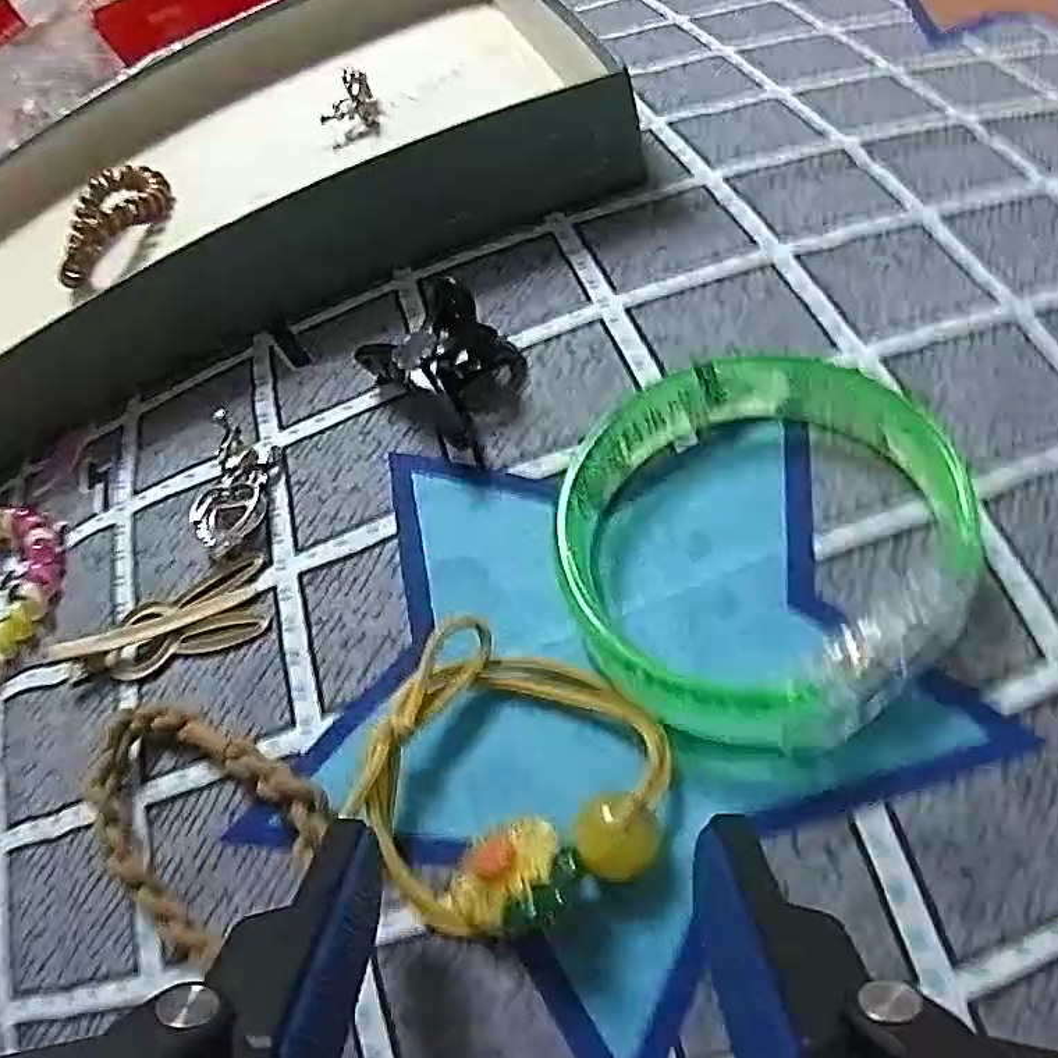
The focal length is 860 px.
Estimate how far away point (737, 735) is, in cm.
13.1
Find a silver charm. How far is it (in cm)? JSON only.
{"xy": [234, 503], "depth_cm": 18.6}
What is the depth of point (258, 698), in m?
0.164
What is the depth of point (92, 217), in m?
0.264
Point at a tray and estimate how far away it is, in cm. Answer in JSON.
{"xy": [512, 120], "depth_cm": 18.6}
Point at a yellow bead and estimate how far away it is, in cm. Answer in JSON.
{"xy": [613, 835], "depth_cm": 12.6}
